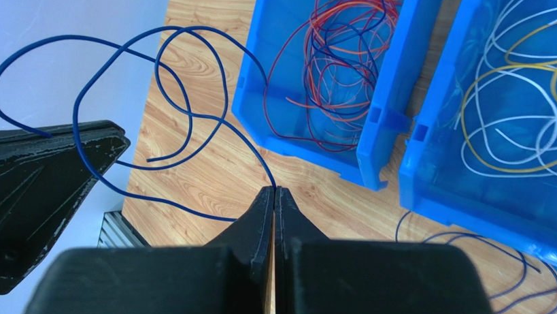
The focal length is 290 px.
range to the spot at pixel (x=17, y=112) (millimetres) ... 488
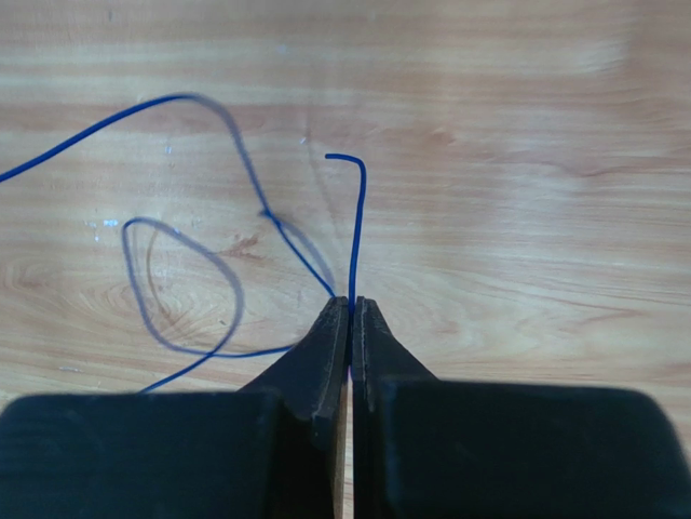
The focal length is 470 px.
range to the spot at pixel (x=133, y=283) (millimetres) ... 255
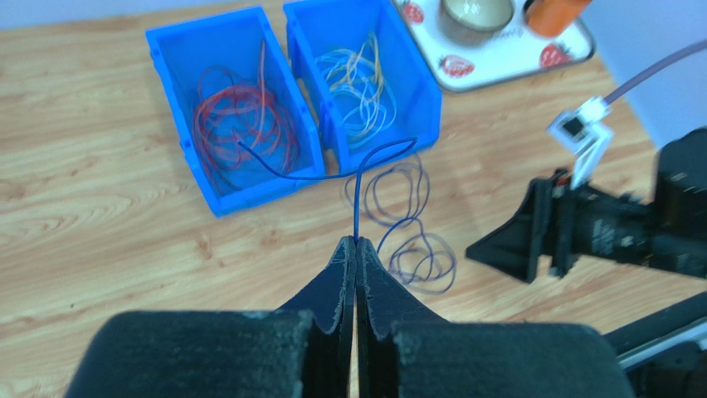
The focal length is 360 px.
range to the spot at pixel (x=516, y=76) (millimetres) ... 641
